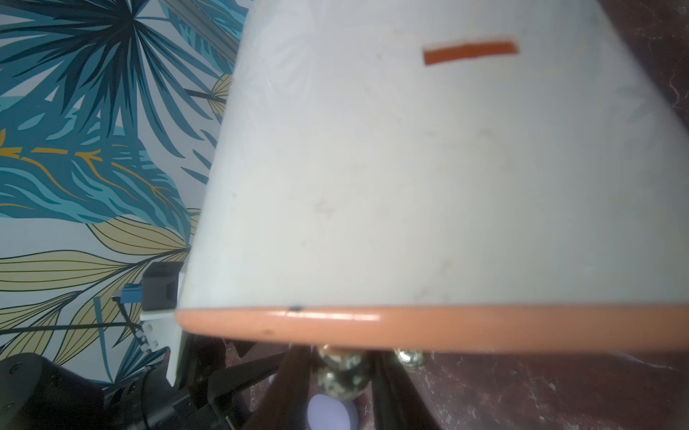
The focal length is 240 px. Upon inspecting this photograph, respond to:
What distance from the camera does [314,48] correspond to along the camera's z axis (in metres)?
0.09

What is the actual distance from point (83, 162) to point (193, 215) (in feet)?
0.70

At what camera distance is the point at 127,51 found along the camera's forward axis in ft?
1.53

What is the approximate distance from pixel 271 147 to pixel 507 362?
0.27m

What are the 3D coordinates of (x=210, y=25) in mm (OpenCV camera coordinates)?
(-287, -390, 544)

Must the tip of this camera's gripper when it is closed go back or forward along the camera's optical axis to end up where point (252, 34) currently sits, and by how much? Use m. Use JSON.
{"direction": "forward", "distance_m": 0.022}

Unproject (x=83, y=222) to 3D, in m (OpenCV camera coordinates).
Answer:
(-0.476, 0.019, 0.452)

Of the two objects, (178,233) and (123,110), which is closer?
(123,110)

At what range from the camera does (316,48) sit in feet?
0.29

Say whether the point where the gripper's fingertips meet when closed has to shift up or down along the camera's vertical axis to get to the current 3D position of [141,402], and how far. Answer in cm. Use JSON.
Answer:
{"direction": "down", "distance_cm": 9.7}

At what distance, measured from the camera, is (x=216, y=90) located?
0.60 m

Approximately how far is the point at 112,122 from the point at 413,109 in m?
0.62

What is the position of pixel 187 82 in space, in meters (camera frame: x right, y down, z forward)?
(-0.343, -0.275, 0.550)

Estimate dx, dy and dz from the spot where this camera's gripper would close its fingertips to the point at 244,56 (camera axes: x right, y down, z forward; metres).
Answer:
(-0.045, -0.119, 0.019)

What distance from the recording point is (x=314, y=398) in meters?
0.29

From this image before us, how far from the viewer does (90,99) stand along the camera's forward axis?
1.434 ft

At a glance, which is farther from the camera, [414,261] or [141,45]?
[141,45]

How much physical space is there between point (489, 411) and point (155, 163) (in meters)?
0.67

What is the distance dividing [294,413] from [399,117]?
0.08 meters

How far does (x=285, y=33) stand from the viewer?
9.9 centimetres

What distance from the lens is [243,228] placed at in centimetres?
7.8

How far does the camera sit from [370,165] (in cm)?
6.5

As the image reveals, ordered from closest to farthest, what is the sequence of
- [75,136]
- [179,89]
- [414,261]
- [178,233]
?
[414,261] → [75,136] → [179,89] → [178,233]

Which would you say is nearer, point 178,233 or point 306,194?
point 306,194

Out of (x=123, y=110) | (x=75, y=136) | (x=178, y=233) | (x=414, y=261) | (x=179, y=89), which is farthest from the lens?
(x=178, y=233)

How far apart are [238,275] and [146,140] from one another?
595mm

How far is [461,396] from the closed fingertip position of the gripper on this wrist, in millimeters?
215
